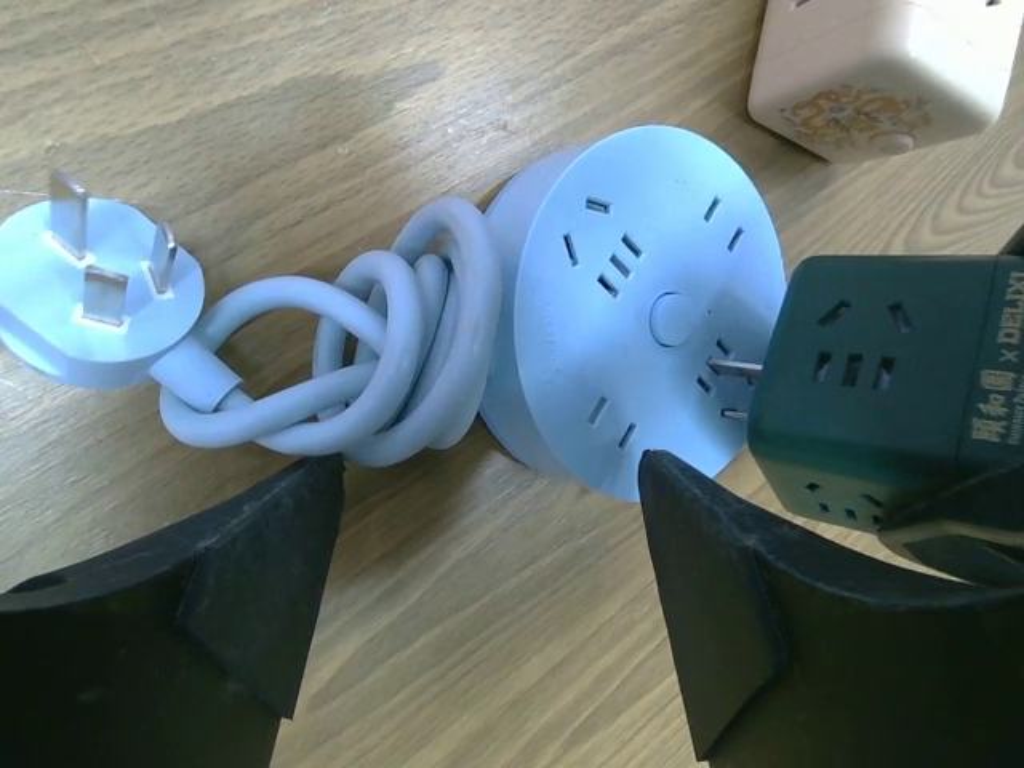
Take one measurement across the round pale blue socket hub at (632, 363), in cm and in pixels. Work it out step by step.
True size ≈ 9.5 cm
Endpoints: (629, 500), (639, 128)
Apparent size = √((639 − 629)² + (500 − 128)²) = 372 px
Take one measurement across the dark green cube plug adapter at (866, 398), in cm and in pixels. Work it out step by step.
True size ≈ 6.5 cm
Endpoints: (866, 256), (866, 530)
Apparent size = 530 − 256 = 274 px
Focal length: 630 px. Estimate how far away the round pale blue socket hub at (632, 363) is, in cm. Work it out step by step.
Distance from the camera = focal length × true size ÷ apparent size = 630 × 9.5 ÷ 372 = 16.1 cm
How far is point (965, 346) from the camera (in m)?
0.126
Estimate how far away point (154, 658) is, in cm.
7.3
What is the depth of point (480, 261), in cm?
13.0
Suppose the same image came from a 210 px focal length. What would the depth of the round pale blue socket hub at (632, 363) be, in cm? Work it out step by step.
Distance from the camera = focal length × true size ÷ apparent size = 210 × 9.5 ÷ 372 = 5.4 cm
